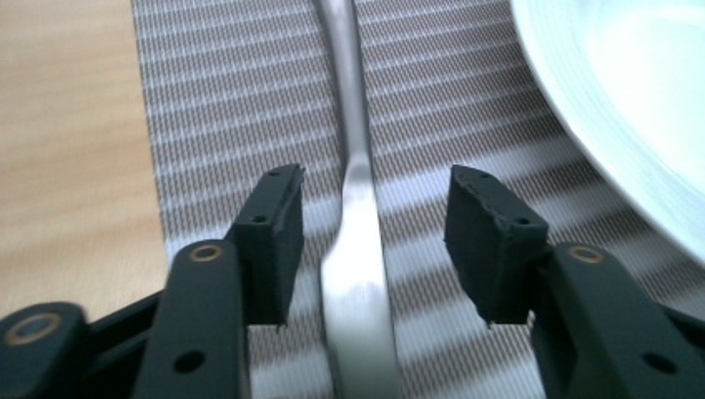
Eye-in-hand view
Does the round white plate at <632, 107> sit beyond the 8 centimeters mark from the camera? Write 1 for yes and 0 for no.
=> 1
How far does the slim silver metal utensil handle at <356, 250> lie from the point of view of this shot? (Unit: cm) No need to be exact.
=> about 12 centimeters
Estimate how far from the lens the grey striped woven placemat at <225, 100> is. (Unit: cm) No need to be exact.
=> about 14 centimeters
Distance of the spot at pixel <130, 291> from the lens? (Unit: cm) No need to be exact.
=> about 11 centimeters
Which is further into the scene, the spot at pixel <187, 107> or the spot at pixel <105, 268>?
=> the spot at pixel <187, 107>
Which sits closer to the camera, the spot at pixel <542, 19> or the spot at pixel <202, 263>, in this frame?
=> the spot at pixel <202, 263>
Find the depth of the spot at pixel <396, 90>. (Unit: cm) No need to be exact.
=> about 14 centimeters
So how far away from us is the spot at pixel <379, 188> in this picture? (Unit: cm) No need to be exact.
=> about 13 centimeters
